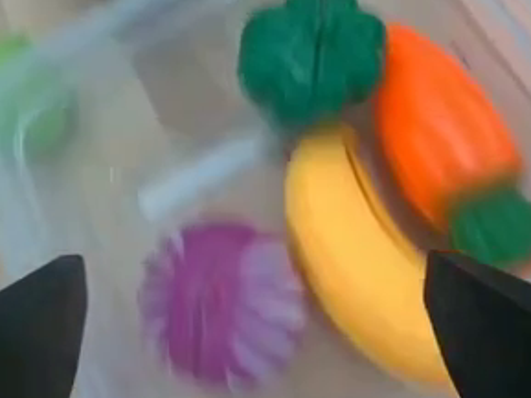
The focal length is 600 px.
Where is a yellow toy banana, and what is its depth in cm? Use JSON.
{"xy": [357, 270], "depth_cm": 18.2}
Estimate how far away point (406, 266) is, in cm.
18.0
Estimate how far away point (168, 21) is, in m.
0.193
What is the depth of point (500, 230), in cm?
17.5
